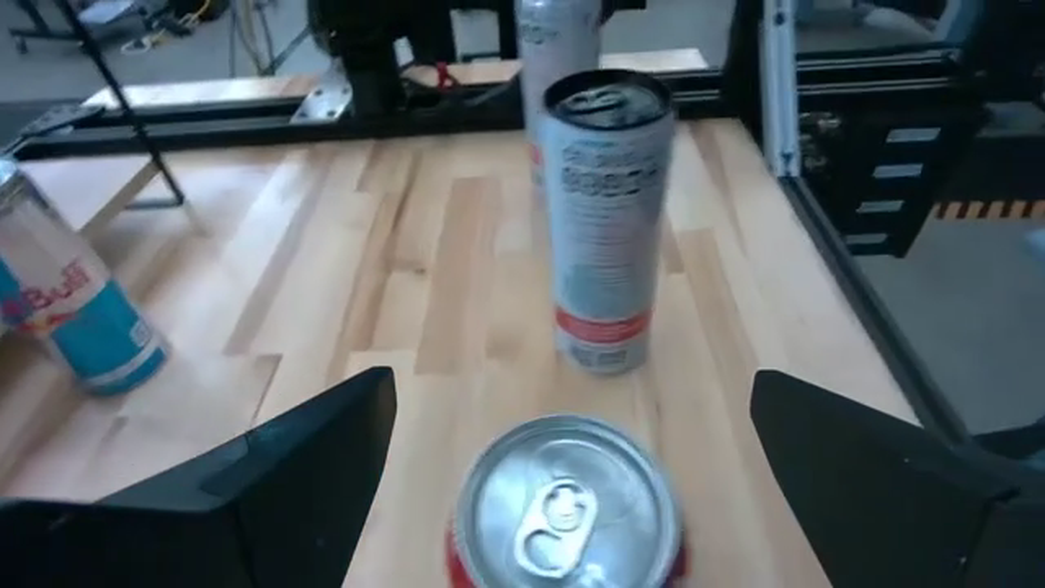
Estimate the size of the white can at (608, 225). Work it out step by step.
Actual size ≈ 15.8 cm
Edge pixels: (608, 71), (608, 373)
Size in the image = 373 - 71 = 302 px
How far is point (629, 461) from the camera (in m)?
0.140
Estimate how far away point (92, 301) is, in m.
0.287
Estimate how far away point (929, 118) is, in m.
0.496
